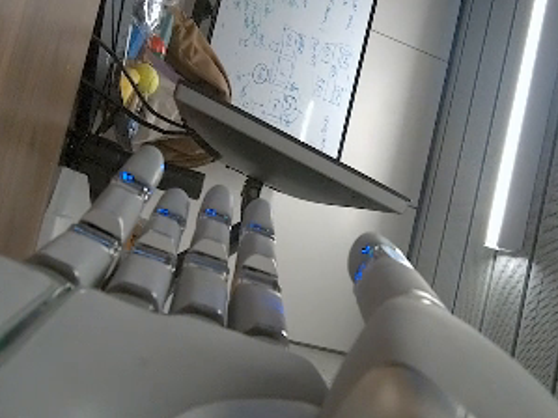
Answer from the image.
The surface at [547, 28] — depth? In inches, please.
About 71.3 in.
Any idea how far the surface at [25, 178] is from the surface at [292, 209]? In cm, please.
I'd say 199.7 cm.
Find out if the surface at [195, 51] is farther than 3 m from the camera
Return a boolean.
False
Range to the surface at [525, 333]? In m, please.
Close to 1.602 m.
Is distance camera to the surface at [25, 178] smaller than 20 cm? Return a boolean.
False
